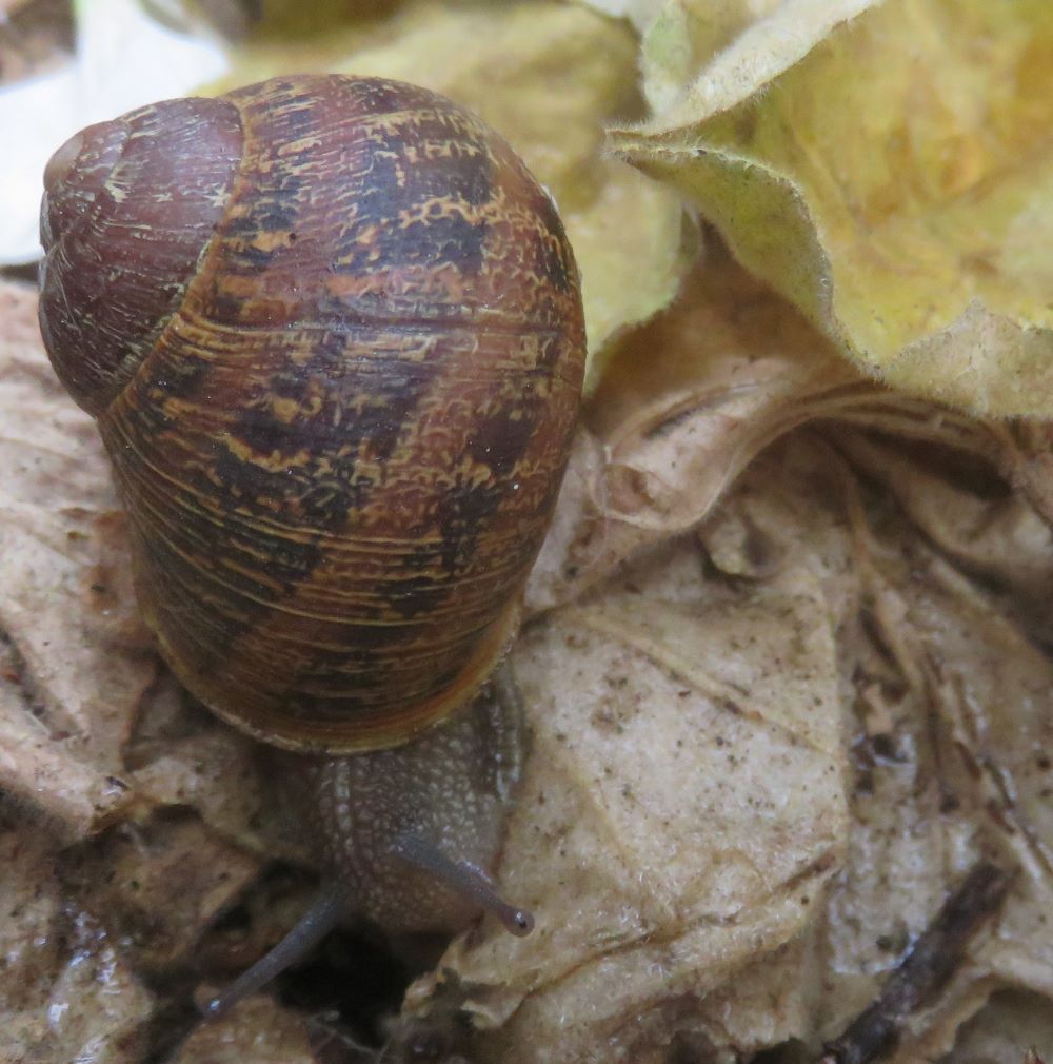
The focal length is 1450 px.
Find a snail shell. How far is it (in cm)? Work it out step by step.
Pixel: (317, 391)
Edge pixels: (258, 87), (386, 742)
Size in the image = sqrt((386 - 258)**2 + (742 - 87)**2) = 667 px
Physical size ~ 2.9 cm
Distance = focal length * physical size / size in the image = 1450 * 2.9 / 667 = 6.3 cm
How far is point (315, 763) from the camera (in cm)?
7.3
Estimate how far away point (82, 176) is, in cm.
6.3
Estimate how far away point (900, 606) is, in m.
0.08
